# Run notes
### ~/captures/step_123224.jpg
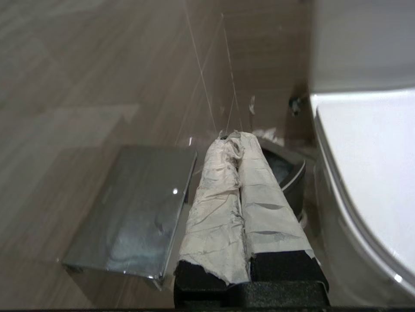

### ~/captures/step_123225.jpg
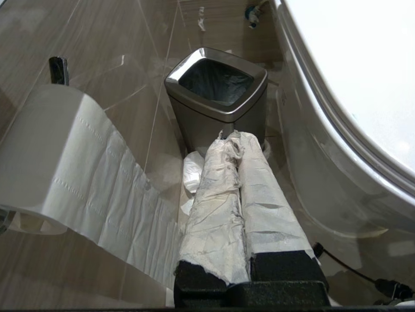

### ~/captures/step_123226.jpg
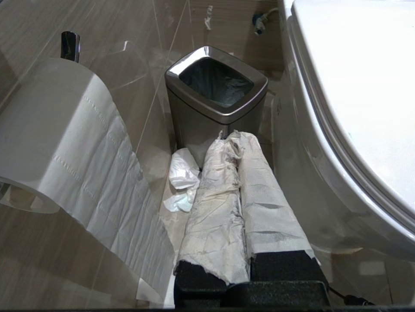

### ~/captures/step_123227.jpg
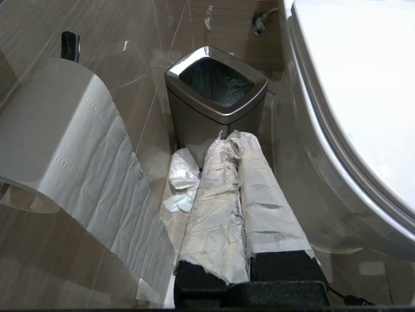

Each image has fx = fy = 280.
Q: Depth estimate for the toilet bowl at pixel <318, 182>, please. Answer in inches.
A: ~18.3in
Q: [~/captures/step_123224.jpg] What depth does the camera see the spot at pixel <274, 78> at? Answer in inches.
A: ~44.0in
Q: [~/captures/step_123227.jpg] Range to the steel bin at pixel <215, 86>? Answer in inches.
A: ~30.9in
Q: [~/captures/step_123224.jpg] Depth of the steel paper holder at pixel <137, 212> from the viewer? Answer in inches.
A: ~11.6in
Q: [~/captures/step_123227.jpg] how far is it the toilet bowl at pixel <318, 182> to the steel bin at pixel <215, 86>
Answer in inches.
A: ~17.0in
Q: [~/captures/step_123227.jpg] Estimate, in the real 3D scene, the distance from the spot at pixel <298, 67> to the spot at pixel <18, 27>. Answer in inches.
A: ~16.8in
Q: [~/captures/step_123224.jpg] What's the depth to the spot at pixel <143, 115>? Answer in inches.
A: ~16.6in
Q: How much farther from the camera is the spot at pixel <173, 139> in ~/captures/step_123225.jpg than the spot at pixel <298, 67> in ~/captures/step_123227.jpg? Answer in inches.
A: 11.7in
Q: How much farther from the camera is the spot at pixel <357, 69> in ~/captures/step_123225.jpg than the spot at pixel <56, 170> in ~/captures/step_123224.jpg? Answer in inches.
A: 5.9in
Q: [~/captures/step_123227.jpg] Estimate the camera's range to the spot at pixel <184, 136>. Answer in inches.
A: ~31.9in
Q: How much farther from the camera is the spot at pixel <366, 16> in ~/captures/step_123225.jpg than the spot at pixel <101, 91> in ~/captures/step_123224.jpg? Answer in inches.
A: 5.7in
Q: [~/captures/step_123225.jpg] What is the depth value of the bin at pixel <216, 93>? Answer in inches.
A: ~31.3in
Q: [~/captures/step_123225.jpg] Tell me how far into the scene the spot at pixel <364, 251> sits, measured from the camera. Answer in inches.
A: ~25.9in
